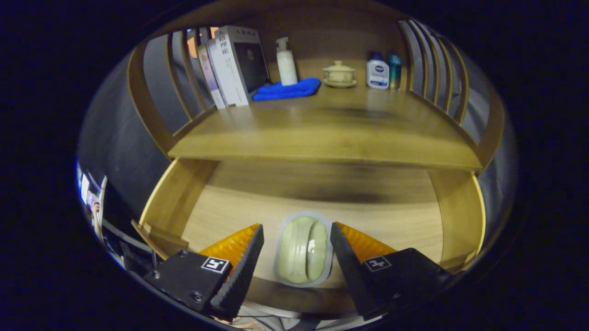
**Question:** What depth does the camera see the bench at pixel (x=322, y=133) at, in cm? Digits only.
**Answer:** 16.0

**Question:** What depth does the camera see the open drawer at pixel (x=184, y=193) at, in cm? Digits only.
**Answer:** 22.1

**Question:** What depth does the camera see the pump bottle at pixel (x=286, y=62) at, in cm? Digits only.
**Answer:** 27.5

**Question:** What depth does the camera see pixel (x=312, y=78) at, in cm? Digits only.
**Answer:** 34.1

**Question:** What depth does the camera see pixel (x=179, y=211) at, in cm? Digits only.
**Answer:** 20.3

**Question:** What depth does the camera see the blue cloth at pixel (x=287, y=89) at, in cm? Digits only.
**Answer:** 26.7

